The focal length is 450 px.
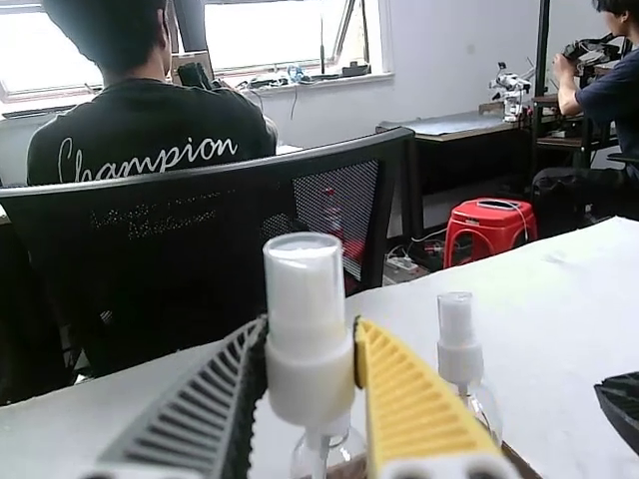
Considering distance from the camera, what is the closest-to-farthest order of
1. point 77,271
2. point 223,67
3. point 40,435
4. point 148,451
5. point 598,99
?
point 148,451 → point 40,435 → point 77,271 → point 598,99 → point 223,67

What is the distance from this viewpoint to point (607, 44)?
1.493m

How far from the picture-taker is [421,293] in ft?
1.766

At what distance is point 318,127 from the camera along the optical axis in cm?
209.7

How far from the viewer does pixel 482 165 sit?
2200 mm

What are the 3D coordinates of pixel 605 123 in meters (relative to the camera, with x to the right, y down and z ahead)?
(0.916, -0.380, 1.446)

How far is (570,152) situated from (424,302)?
155.1cm

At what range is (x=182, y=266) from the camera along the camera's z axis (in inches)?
22.09

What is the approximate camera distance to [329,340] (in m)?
0.114

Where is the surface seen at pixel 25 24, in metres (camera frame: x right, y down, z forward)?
(-1.156, -0.856, 1.764)

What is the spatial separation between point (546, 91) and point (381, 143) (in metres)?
1.681

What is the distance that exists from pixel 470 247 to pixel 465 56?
1.076 meters

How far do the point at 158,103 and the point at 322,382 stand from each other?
0.704 metres

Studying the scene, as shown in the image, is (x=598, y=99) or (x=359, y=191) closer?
(x=359, y=191)

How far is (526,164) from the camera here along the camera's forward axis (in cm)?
212.6

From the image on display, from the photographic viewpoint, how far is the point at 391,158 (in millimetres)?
561

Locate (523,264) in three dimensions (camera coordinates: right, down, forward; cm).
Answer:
(25.8, 2.9, 57.1)

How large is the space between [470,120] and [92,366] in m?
1.915

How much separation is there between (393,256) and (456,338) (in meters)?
2.117

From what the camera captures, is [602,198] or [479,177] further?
[479,177]

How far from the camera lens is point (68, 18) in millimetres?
686

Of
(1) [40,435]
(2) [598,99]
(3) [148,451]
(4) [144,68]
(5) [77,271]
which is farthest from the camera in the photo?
(2) [598,99]
